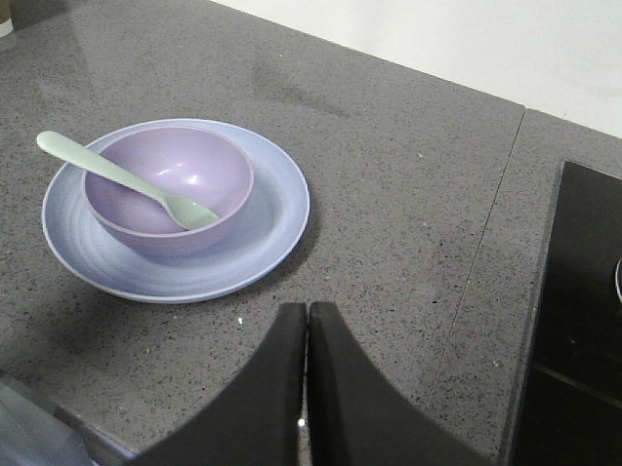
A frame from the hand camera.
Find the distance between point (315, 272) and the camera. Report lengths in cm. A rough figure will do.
about 41 cm
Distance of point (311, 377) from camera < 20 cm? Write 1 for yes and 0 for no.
1
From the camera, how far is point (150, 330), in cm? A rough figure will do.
about 36 cm
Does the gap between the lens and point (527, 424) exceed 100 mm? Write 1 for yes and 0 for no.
1
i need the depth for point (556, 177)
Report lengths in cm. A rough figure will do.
about 54 cm
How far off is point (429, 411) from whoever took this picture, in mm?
about 339 mm
